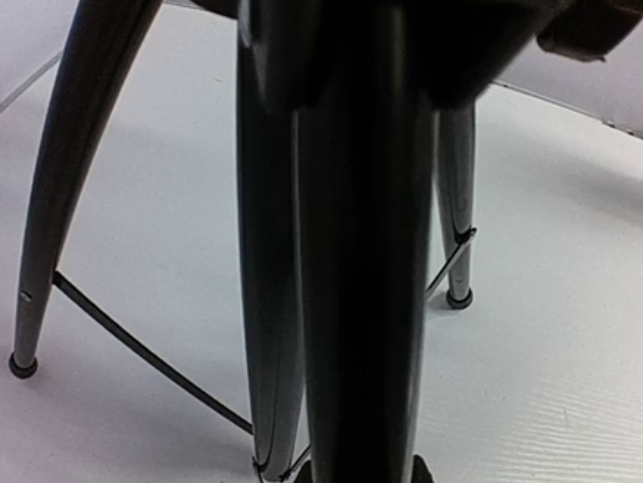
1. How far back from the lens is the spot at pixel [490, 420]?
29.2 cm
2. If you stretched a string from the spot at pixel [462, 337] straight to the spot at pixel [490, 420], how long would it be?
6.1 cm
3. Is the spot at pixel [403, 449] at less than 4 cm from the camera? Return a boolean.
false
